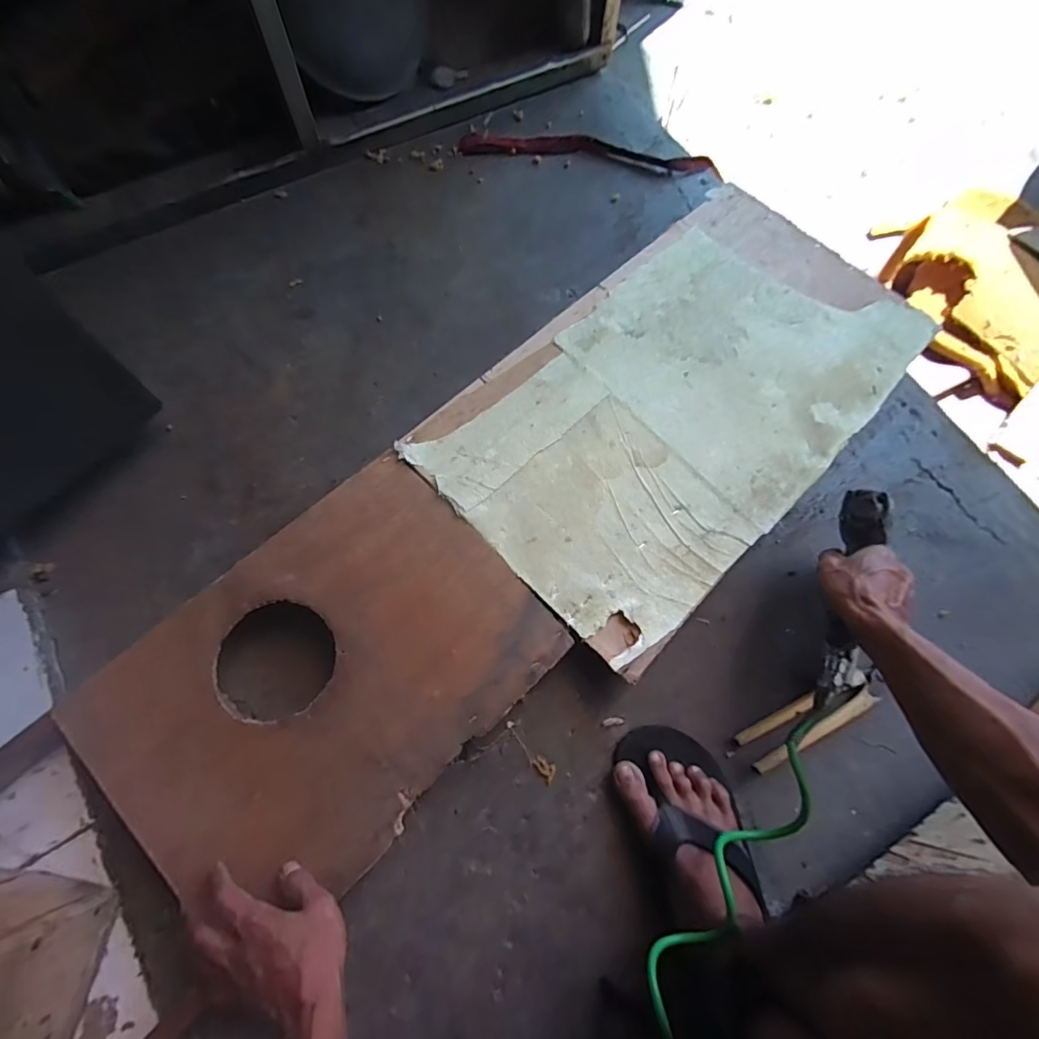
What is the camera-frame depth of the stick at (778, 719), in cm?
58.2
